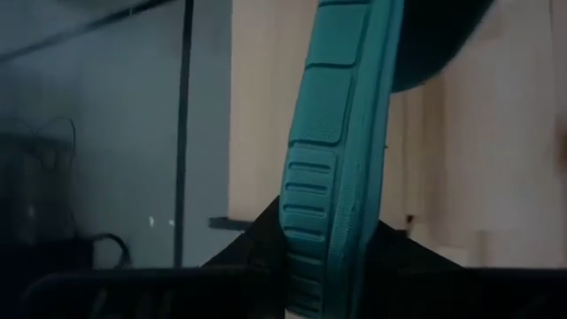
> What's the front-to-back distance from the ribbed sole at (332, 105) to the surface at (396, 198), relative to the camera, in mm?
321
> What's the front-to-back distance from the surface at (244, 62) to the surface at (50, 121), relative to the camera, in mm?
2006
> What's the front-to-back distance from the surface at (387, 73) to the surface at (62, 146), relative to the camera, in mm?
2178
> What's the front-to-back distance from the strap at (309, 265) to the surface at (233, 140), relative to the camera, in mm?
275
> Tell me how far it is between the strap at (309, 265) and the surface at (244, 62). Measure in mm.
318
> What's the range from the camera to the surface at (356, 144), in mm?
73
